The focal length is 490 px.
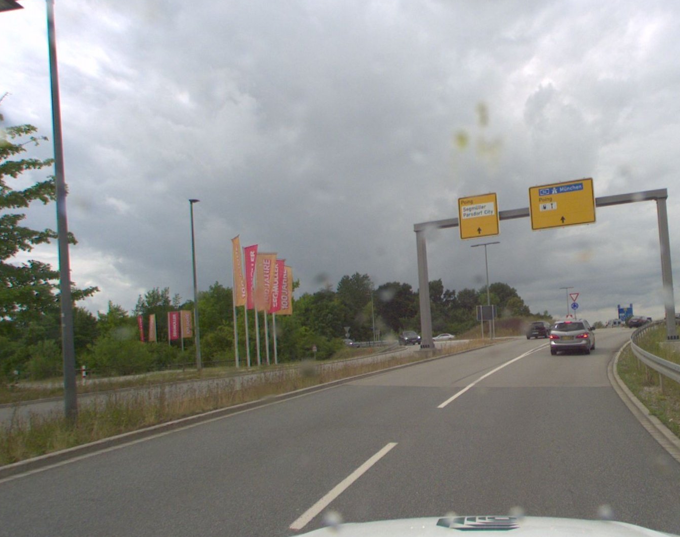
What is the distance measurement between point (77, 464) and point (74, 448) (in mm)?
524

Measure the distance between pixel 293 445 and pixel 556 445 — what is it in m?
3.56

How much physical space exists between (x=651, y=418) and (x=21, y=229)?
23.1 m

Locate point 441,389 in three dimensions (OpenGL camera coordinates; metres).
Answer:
(2.55, -2.99, -11.96)

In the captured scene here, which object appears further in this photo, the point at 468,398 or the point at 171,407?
the point at 468,398

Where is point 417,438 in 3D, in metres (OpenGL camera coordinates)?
(1.10, -2.37, -6.70)

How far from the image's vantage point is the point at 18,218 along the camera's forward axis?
2135 centimetres

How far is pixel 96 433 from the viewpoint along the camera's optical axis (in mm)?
8013

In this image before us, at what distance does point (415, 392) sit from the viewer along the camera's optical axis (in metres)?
11.5

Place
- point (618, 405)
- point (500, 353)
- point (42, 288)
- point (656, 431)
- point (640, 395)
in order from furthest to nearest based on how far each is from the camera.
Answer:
point (500, 353), point (42, 288), point (640, 395), point (618, 405), point (656, 431)

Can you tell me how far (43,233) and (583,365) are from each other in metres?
20.5

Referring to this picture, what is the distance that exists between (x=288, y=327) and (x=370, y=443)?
39556 mm

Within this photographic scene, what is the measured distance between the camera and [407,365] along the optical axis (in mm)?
18629

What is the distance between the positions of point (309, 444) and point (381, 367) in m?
10.9

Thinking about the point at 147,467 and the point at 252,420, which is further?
the point at 252,420

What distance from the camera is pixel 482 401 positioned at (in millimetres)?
9628

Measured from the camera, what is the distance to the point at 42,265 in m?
21.9

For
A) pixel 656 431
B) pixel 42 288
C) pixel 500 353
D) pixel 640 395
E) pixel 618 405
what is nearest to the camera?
pixel 656 431

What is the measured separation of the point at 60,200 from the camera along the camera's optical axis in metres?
9.03

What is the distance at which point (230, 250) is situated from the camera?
31.4m

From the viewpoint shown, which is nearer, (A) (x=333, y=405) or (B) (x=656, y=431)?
(B) (x=656, y=431)

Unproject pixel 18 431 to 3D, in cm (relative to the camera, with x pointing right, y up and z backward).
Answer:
(-405, -217, -756)

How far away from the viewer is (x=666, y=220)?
18.9 m
